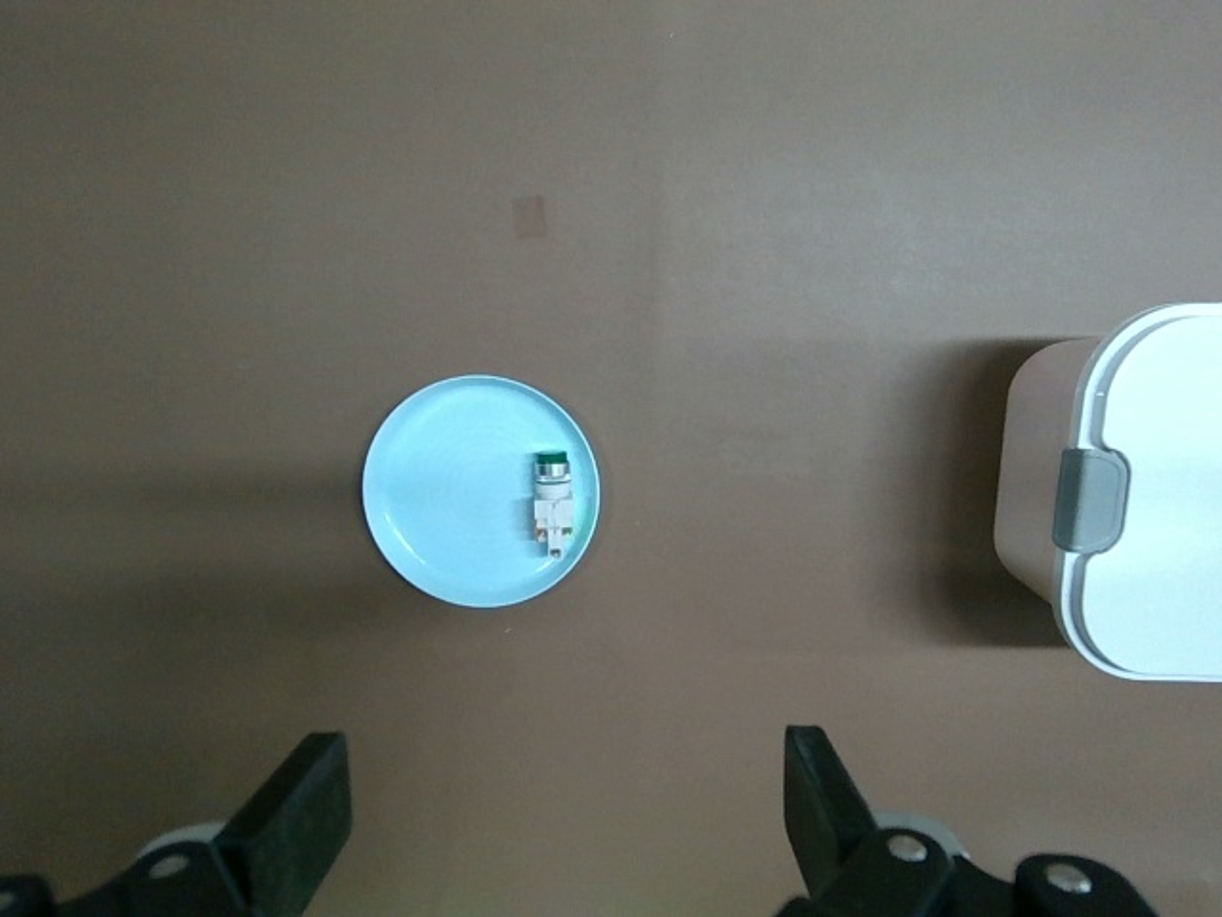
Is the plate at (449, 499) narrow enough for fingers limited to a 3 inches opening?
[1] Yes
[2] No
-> [2]
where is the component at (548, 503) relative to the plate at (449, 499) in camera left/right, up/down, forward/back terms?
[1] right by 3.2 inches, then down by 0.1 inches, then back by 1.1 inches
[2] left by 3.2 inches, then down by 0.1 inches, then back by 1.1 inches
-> [1]
